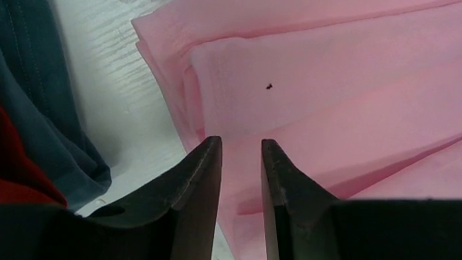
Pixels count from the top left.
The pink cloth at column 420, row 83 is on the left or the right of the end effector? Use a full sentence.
Compared with the jaws, the pink cloth at column 420, row 83 is off to the right.

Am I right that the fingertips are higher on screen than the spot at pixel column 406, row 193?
Yes.

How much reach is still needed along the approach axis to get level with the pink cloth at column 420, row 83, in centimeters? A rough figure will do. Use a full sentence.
The along-axis distance from the fingertips to the pink cloth at column 420, row 83 works out to 7 cm.

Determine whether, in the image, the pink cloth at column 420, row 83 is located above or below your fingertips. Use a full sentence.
The pink cloth at column 420, row 83 appears above the fingertips in the image.

